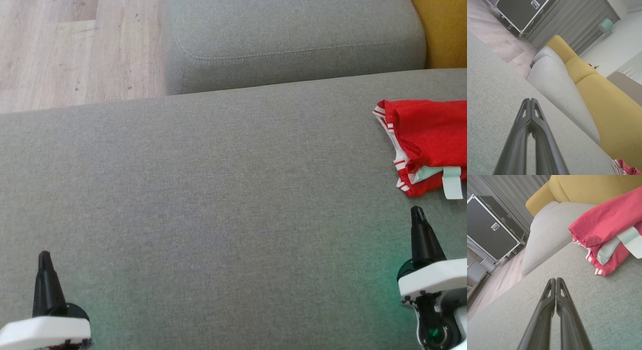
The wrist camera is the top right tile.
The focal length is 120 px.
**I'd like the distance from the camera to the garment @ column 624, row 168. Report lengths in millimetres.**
468 millimetres

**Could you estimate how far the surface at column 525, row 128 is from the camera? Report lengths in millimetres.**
70 millimetres

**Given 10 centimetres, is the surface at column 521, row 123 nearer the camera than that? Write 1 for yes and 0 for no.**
1

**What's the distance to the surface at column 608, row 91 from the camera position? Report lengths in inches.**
49.0 inches

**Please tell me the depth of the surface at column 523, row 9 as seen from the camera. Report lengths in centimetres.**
217.5 centimetres

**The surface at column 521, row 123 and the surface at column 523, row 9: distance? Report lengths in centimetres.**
263.0 centimetres

